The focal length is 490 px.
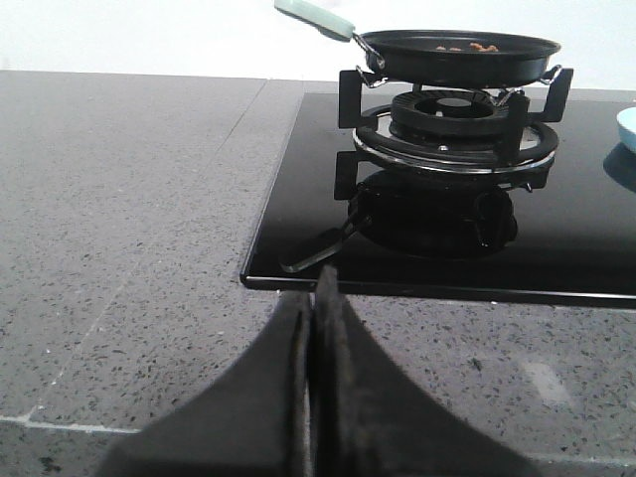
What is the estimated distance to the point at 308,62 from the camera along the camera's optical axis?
0.691 metres

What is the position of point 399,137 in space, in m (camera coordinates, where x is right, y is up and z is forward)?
(0.070, 0.068, 0.422)

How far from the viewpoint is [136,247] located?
280 millimetres

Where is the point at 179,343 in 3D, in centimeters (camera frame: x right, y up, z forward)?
(-6.0, -5.4, 21.0)

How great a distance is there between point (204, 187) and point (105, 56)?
1.479 ft

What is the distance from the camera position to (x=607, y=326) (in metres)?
0.226

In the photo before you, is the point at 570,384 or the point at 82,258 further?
the point at 82,258

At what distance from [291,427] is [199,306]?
17.8 centimetres

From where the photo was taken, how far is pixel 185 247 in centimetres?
28.1

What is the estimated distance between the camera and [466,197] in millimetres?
337

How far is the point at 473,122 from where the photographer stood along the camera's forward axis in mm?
387

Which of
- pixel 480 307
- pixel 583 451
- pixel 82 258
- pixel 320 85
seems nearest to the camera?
pixel 583 451

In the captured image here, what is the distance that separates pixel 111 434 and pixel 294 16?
29.4cm

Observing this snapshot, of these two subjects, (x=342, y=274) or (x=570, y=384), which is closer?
(x=570, y=384)

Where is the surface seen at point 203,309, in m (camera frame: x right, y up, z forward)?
(-0.055, -0.044, 0.231)

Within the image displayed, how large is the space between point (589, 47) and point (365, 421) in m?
0.743

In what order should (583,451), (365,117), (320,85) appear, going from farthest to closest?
(320,85) > (365,117) > (583,451)

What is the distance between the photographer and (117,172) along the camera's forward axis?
14.93 inches

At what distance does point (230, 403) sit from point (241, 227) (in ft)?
0.788

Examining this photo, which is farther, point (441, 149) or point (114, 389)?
point (441, 149)

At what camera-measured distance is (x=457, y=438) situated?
2.43 inches

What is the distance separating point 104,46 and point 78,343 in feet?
1.955

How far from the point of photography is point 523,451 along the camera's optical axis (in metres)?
0.181
